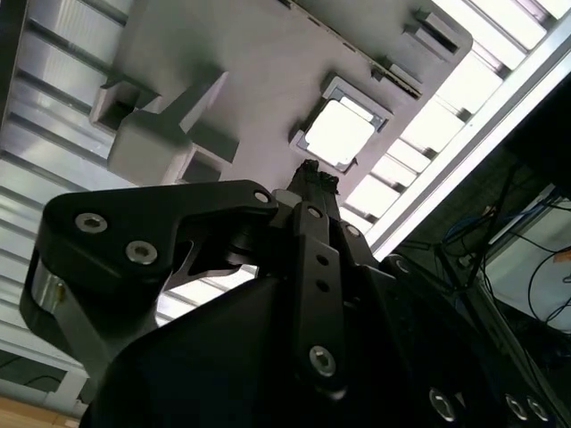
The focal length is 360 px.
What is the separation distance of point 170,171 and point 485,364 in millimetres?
133

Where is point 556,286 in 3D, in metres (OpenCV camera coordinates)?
(1.033, 0.282, 1.327)

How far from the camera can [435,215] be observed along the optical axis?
1.331m

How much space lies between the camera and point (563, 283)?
4.318ft

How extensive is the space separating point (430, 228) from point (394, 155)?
116.3cm

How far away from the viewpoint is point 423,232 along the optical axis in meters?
1.374

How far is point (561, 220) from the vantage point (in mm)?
1161

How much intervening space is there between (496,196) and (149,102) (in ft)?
4.409

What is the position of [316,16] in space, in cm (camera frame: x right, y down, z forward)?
(2.2, -13.6, 24.4)

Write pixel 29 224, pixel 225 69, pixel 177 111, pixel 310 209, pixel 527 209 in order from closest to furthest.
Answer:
pixel 310 209 < pixel 177 111 < pixel 225 69 < pixel 29 224 < pixel 527 209

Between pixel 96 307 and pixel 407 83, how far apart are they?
23.9cm

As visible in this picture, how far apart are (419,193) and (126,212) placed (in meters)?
0.293

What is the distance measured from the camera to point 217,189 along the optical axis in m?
0.108

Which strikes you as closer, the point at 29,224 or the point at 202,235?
the point at 202,235

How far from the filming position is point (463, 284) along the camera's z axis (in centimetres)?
107.7

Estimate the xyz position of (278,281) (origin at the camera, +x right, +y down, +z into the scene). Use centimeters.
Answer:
(-0.1, 1.8, 9.0)

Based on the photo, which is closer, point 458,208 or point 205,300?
point 205,300

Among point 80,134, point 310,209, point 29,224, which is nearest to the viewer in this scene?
point 310,209

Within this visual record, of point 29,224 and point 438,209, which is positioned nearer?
point 29,224

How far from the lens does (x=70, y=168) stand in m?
0.317

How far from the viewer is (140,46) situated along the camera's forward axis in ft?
0.843

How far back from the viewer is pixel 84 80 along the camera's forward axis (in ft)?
0.905

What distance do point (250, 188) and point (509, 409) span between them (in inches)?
3.49
